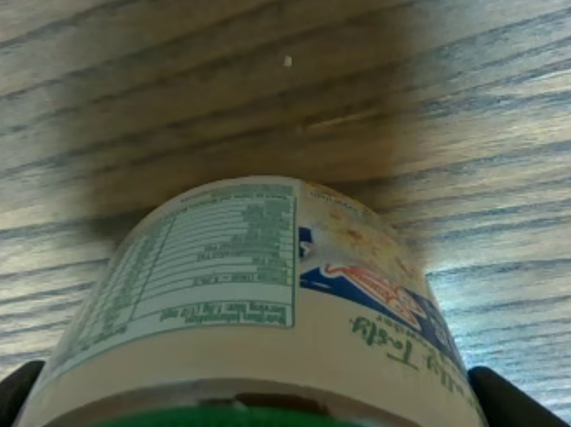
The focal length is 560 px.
[request] Before grasping the green-lidded jar seen at (252, 381), what lateral and vertical alignment move is needed, in meters?
[reply] left 0.002 / up 0.026
